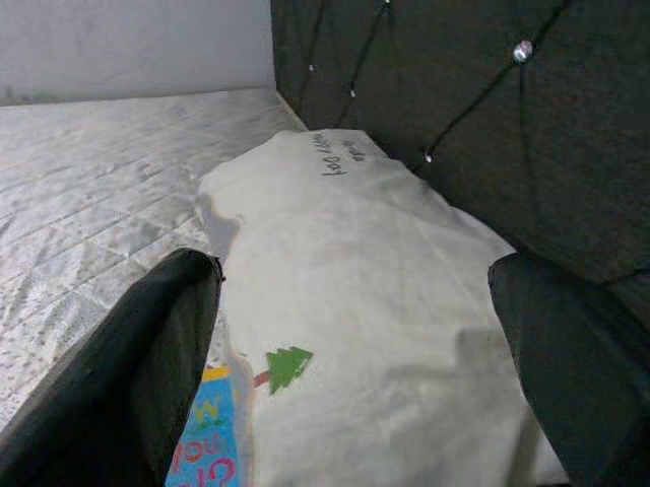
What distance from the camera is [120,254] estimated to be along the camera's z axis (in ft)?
2.265

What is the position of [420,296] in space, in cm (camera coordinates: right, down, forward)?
(8.4, 5.0, 36.9)

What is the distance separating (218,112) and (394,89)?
73.8 centimetres

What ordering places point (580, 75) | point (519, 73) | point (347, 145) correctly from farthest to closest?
point (347, 145) > point (519, 73) > point (580, 75)

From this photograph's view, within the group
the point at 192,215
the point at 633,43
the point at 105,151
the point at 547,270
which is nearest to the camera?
the point at 547,270

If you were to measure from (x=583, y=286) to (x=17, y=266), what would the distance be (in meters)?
0.788

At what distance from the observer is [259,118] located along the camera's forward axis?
1.191 metres

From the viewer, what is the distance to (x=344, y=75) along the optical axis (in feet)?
2.659

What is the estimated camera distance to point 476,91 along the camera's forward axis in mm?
464

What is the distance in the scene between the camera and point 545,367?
8.2cm

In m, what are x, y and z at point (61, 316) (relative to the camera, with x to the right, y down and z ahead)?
(-0.368, 0.105, 0.575)

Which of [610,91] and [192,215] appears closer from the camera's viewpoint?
[610,91]

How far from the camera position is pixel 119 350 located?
0.201 feet

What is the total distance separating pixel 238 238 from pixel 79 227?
0.413 metres

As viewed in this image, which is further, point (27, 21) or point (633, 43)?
point (27, 21)

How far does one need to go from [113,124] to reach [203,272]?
1234 mm

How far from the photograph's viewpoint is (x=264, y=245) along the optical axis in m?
0.472

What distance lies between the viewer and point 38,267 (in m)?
0.654

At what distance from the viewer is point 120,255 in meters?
0.688

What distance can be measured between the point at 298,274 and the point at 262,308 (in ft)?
0.164

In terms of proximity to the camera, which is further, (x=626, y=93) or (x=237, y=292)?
(x=237, y=292)

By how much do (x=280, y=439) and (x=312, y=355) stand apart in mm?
72

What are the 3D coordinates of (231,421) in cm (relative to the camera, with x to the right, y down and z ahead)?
(-10.5, 20.0, 45.7)
